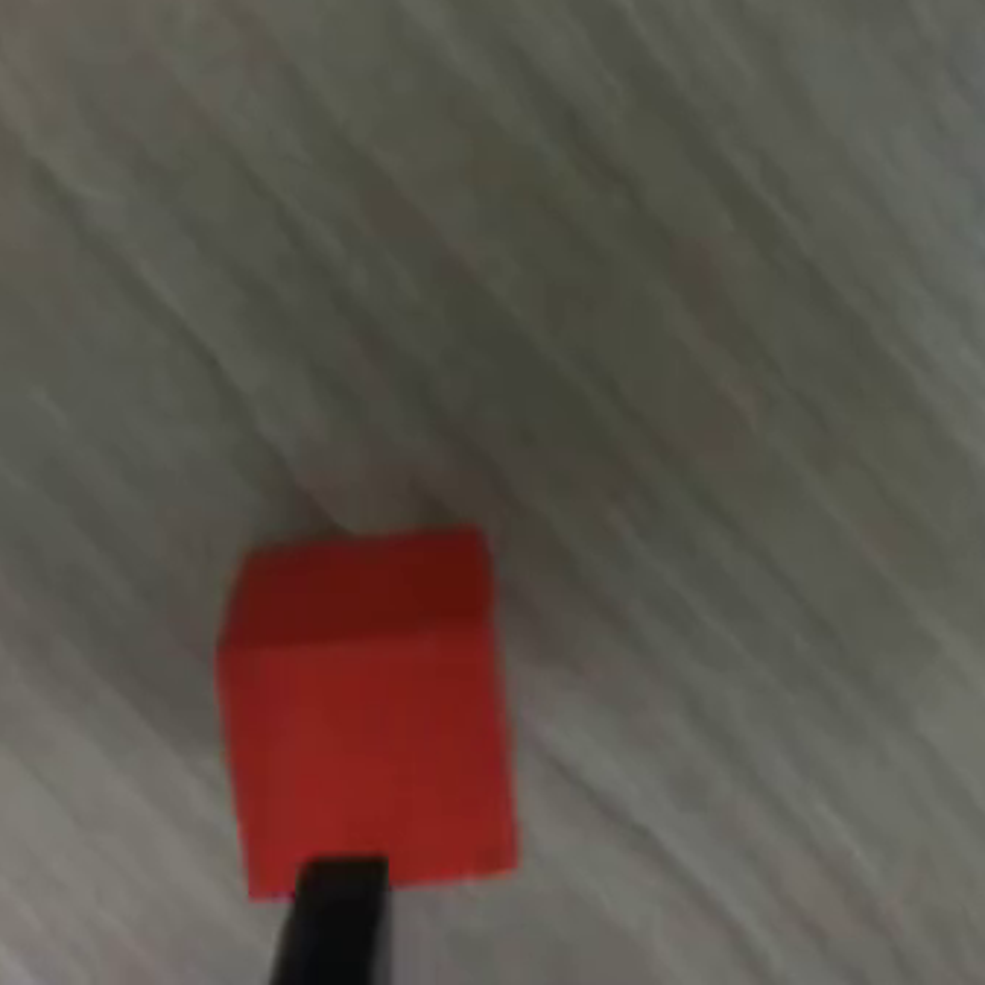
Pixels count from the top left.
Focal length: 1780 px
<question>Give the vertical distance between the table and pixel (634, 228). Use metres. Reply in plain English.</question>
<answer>Pixel (634, 228) is 0.000 m above the table.</answer>
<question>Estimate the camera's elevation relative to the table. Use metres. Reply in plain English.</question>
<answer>The camera is 0.178 m above the table.</answer>
